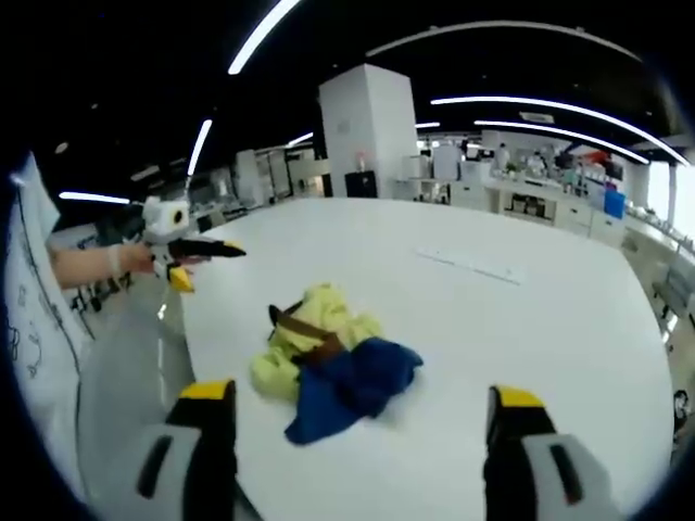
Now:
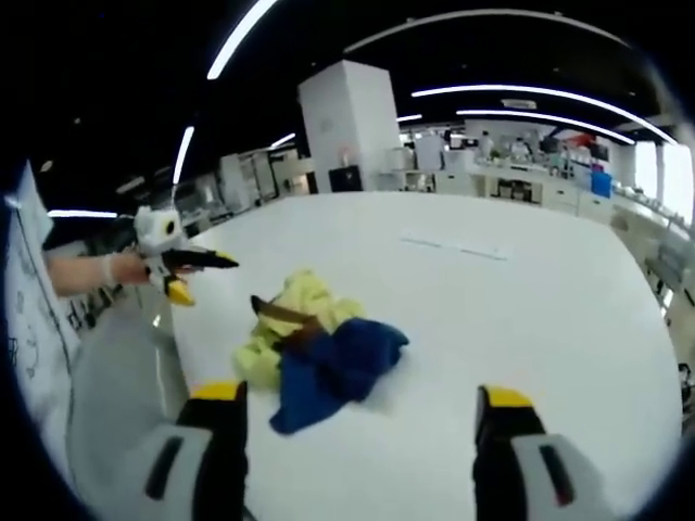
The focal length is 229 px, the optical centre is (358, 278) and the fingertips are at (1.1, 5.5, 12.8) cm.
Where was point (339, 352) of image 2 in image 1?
[356, 370]
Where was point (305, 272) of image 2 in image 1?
[324, 286]
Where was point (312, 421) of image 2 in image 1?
[326, 434]
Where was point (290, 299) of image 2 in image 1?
[309, 313]
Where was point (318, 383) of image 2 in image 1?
[334, 398]
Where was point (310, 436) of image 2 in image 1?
[324, 448]
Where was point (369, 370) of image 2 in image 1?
[384, 389]
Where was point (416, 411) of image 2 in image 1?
[426, 429]
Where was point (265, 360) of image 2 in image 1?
[283, 373]
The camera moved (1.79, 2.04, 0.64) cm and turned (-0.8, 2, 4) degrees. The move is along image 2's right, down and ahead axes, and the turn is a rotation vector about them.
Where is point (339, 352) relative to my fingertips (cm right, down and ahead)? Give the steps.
Match in image 1: (356, 370)
Lens distortion: too large to triangulate
Estimated depth ≈ 23.5 cm
Right of the camera ≈ -2.0 cm
Down from the camera ≈ 8.0 cm
From the fingertips = (right, down, depth) - fingertips = (-2.0, 8.0, 23.5) - (1.1, 5.5, 12.8) = (-3.1, 2.5, 10.7) cm
Between the fingers? no
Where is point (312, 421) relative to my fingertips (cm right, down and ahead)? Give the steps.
Match in image 1: (326, 434)
Lens distortion: too large to triangulate
Estimated depth ≈ 20.2 cm
Right of the camera ≈ -4.8 cm
Down from the camera ≈ 15.1 cm
From the fingertips = (right, down, depth) - fingertips = (-4.8, 15.1, 20.2) - (1.1, 5.5, 12.8) = (-5.9, 9.6, 7.4) cm
Between the fingers? no
